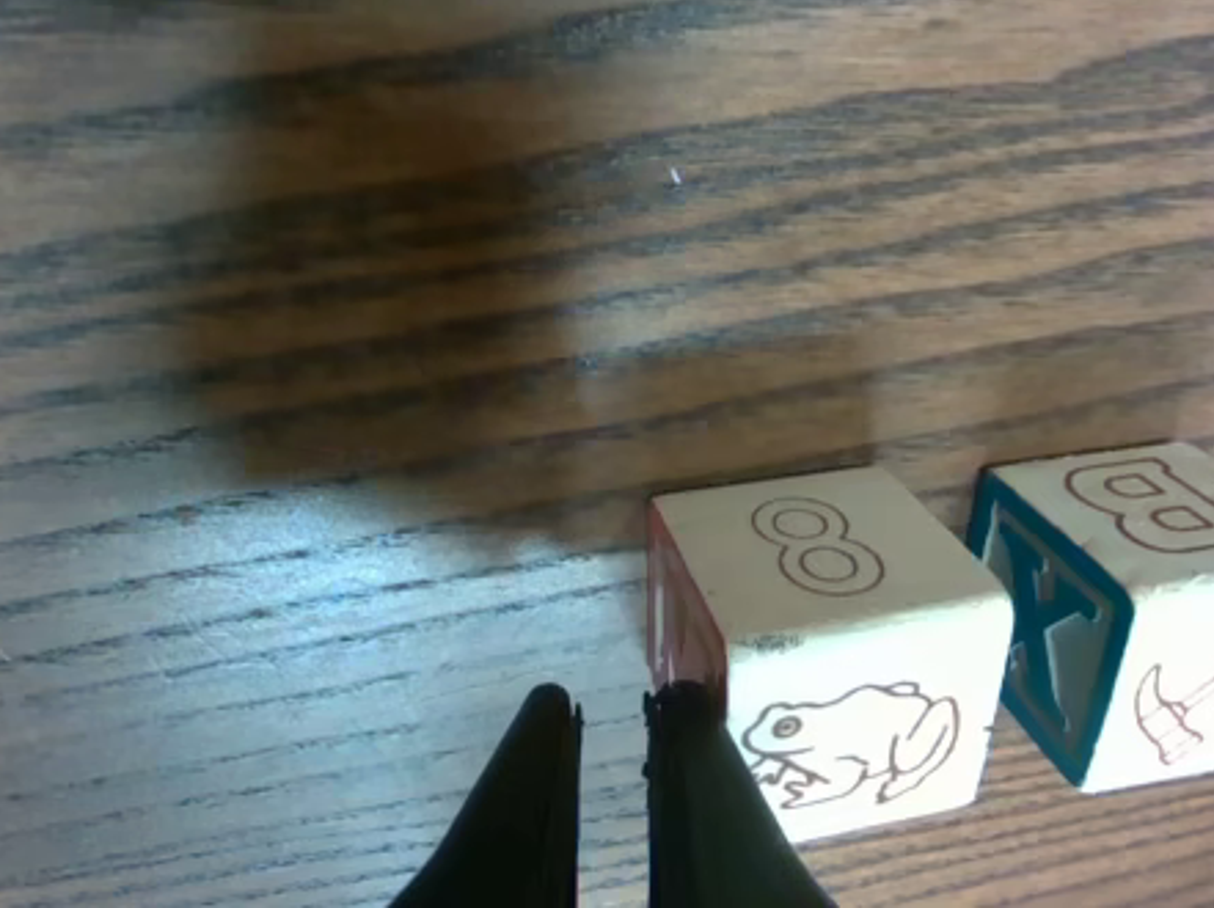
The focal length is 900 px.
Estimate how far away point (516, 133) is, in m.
0.09
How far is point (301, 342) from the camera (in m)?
0.09
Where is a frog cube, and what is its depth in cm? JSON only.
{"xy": [835, 639], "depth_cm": 8.5}
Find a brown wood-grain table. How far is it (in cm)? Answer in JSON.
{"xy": [130, 469], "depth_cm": 9.6}
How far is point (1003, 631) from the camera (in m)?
0.09
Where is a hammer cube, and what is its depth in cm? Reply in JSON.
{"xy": [1174, 617], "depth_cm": 9.4}
